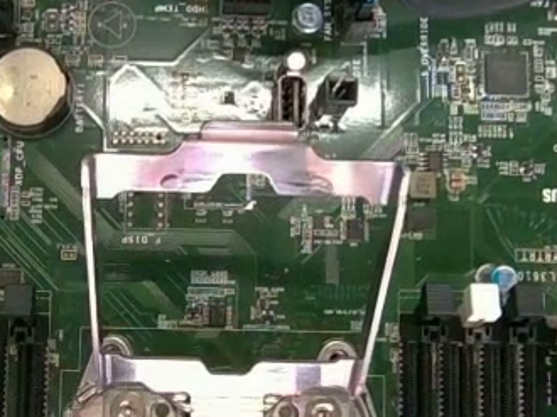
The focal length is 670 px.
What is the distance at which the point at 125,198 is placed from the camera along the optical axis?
16.6 cm

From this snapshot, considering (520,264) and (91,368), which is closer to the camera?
(91,368)

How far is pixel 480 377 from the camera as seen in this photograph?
6.60 inches

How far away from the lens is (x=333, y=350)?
0.547 feet

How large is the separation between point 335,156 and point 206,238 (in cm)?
3.9

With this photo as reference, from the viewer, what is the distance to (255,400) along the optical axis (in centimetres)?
15.7

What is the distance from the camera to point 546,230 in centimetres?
18.1

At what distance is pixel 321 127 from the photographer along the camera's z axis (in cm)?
17.7

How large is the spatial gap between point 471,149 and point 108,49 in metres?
0.10

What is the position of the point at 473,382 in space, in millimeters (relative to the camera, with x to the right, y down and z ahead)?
(47, 42, 167)

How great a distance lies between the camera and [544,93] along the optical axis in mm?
187

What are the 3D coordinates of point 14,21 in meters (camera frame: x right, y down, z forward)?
(-0.068, -0.049, 0.169)

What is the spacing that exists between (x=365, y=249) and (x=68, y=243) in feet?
0.24

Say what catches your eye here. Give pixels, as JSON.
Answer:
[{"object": "cpu cover", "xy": [233, 157]}]

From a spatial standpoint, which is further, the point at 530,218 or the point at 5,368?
the point at 530,218

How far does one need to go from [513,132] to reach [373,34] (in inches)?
1.73

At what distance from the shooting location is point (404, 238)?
0.17m
